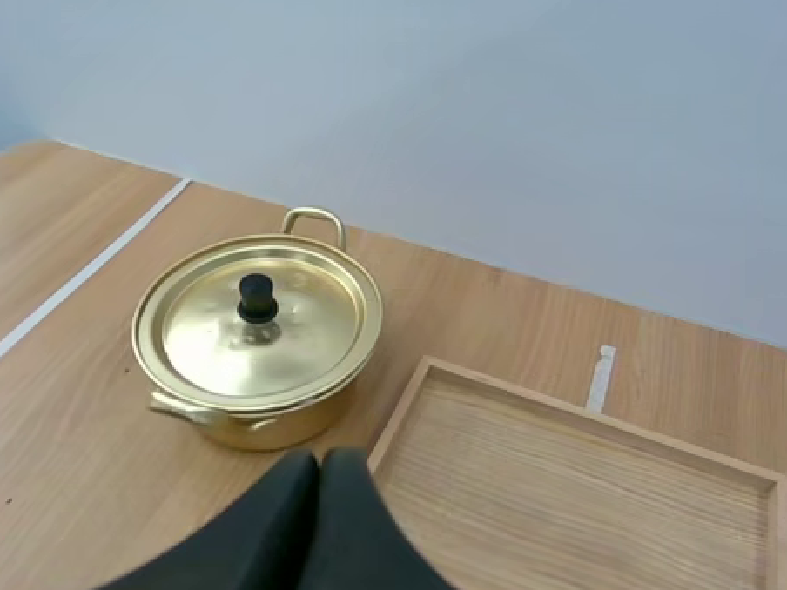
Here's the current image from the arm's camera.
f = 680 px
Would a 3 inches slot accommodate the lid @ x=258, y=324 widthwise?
No

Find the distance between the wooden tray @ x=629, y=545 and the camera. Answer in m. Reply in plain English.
The wooden tray @ x=629, y=545 appears at a camera distance of 0.42 metres.

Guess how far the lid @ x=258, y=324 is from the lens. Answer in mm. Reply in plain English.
The camera is separated from the lid @ x=258, y=324 by 451 millimetres.

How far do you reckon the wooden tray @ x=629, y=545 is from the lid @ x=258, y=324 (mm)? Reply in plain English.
Measured in 3D, the distance from the wooden tray @ x=629, y=545 to the lid @ x=258, y=324 is 275 millimetres.

